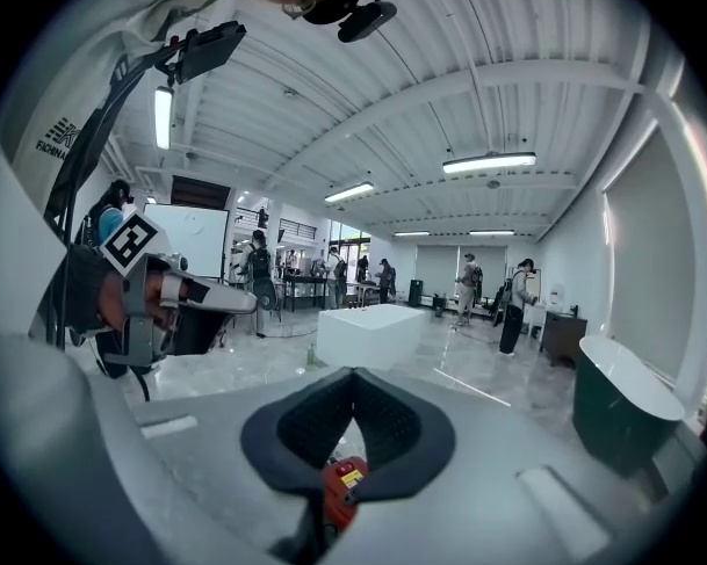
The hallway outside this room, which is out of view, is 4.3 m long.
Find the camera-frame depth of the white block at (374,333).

Looks like 1.53 m.

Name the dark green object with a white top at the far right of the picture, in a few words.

A freestanding bathtub

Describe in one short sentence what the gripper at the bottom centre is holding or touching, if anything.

The gripper's jaws appear to be around or just above a red object with a yellow label.

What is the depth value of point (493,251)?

Roughly 4.48 m from the viewpoint.

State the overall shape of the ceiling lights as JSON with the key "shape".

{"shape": "long rectangular bar"}

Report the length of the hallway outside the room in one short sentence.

The hallway outside the room is 4.3 m long.

